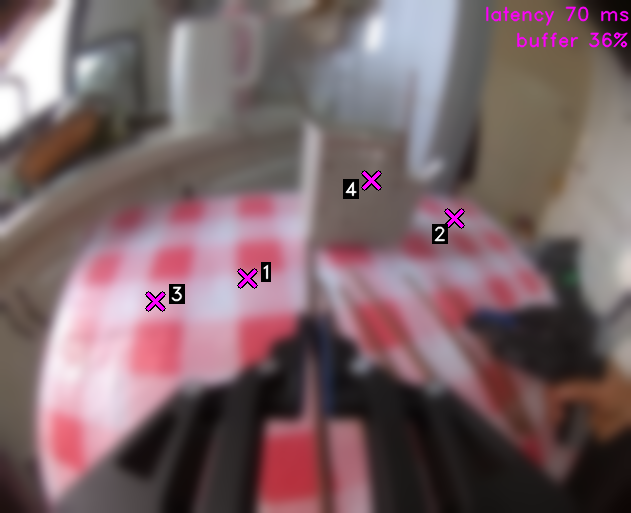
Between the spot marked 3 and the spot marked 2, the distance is 519 mm.
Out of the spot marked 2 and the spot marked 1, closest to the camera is the spot marked 1.
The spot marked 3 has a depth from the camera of 220 mm.
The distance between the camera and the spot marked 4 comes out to 251 mm.
